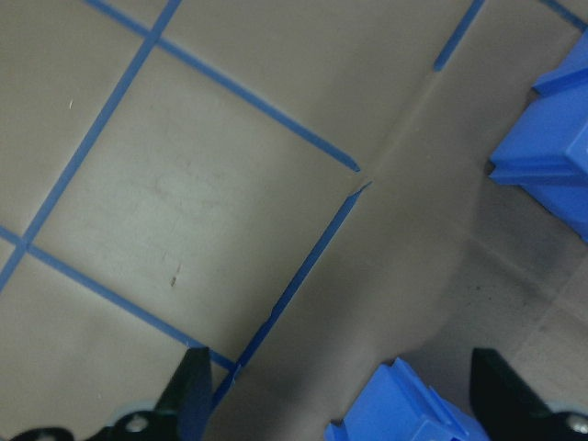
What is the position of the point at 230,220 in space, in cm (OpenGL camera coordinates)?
(-6.6, 0.1, -41.7)

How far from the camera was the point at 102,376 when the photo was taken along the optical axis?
0.42 metres

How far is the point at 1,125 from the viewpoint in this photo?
1.306 ft

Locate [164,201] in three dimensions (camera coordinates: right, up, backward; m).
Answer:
(-0.129, 0.019, -0.412)

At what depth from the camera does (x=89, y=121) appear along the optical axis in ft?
1.32

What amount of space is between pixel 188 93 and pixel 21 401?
34.7 cm

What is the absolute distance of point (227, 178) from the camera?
41.3 centimetres

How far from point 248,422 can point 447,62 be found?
1.349 ft

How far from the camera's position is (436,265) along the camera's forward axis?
432 mm

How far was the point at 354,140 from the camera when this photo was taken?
0.42 meters

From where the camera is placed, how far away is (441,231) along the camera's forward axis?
429 mm

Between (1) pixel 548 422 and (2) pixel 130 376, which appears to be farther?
(2) pixel 130 376

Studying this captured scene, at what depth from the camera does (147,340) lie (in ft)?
1.38

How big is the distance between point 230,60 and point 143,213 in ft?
0.56

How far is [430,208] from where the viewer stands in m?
0.43

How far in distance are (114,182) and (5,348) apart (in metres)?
0.20

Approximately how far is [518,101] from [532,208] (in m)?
0.11

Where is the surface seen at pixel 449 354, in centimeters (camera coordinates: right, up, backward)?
(15.7, -13.8, -44.0)

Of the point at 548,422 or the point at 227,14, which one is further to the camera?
the point at 227,14

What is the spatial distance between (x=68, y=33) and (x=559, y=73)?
45.6cm
